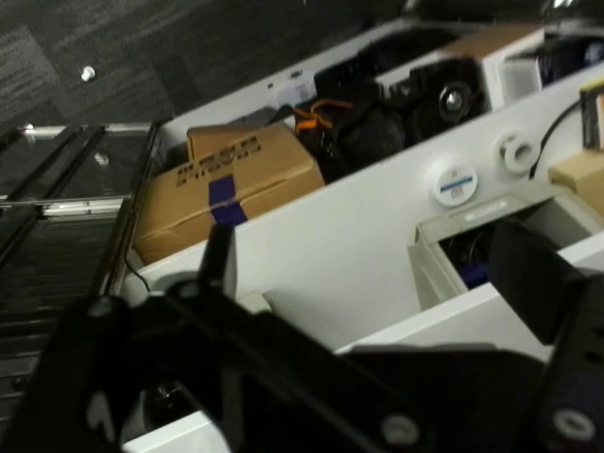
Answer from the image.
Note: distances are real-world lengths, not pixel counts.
Measured point to point, pixel (157, 241) and pixel (281, 230) are 22.4 cm apart.
Pixel (281, 230) appears at a camera distance of 70.1 cm.
From pixel (160, 228) to pixel (161, 244) it is 3.0 cm.
The picture puts pixel (240, 217) at a depth of 79.0 cm.
The actual distance between pixel (143, 280) and pixel (160, 228) is close to 12.0 cm.
